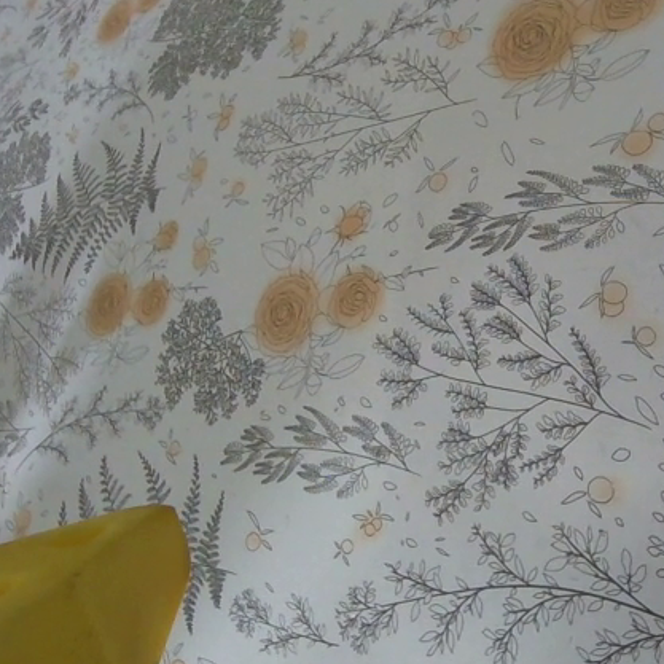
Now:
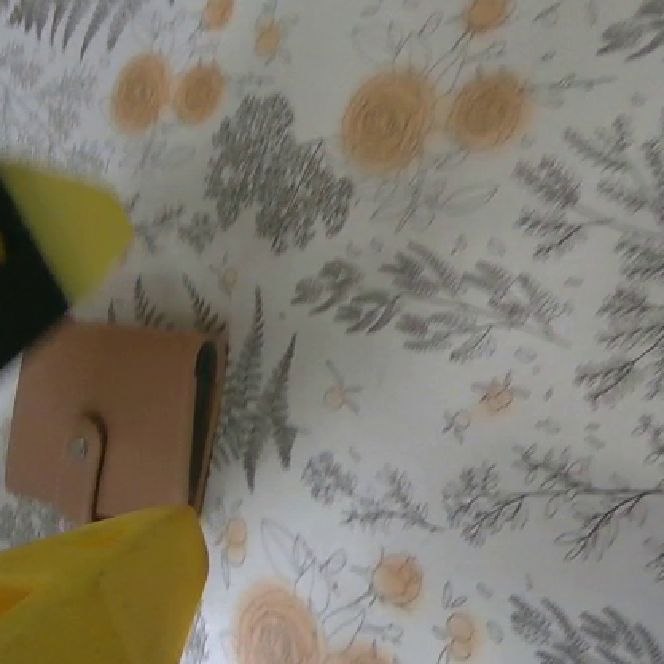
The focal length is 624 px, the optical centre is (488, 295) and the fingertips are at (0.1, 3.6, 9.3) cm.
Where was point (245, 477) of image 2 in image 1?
[185, 622]
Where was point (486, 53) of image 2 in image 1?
[352, 254]
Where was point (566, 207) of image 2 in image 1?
[411, 366]
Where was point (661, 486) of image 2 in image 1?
[490, 582]
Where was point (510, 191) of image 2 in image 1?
[373, 358]
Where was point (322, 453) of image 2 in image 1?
[244, 590]
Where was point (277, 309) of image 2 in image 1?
[210, 471]
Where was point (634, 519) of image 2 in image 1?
[474, 613]
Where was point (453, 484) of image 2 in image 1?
[342, 603]
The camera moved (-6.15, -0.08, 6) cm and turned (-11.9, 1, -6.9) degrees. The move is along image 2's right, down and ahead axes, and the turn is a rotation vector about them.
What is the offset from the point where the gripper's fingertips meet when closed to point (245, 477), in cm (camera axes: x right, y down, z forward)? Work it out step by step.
Match in image 1: (185, 622)
Lens distortion: small
Corrected for the turn = (185, 622) rotated by (11.9, -1, 6.9) degrees = (167, 438)
Parallax in x = 167 - 245 = -78 px
Pixels from centre = 167 - 488 = -321 px
Depth = (focal length × move right - pixels from centre × move ahead) / parallax = (624 × (-6.15) - (-321) × 6) / (-78) = (-3837.6 - (-1926)) / (-78) = -1911.6 / (-78) = 24.5 cm
Right of the camera = (x - centre x) × depth / focal length = (245 - 488) × 24.5 / 624 = -9.5 cm
Down from the camera = (y - centre y) × depth / focal length = (477 - 295) × 24.5 / 624 = 7.1 cm
Offset = (right, down, depth) - fingertips = (-9.5, 7.1, 24.5) - (0.1, 3.6, 9.3) = (-9.6, 3.5, 15.2) cm
If I closed now, would that point be between the fingertips? no
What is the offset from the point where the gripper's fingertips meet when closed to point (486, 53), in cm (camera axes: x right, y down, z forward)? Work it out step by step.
Match in image 1: (352, 254)
Lens distortion: small
Corrected for the turn = (352, 254) rotated by (11.9, -1, 6.9) degrees = (349, 102)
Parallax in x = 349 - 486 = -137 px
Pixels from centre = 349 - 488 = -139 px
Depth = (focal length × move right - pixels from centre × move ahead) / parallax = (624 × (-6.15) - (-139) × 6) / (-137) = (-3837.6 - (-834)) / (-137) = -3003.6 / (-137) = 21.9 cm
Right of the camera = (x - centre x) × depth / focal length = (486 - 488) × 21.9 / 624 = -0.1 cm
Down from the camera = (y - centre y) × depth / focal length = (53 - 295) × 21.9 / 624 = -8.5 cm
Offset = (right, down, depth) - fingertips = (-0.1, -8.5, 21.9) - (0.1, 3.6, 9.3) = (-0.2, -12.1, 12.6) cm
If I closed now, would that point be between the fingertips? no
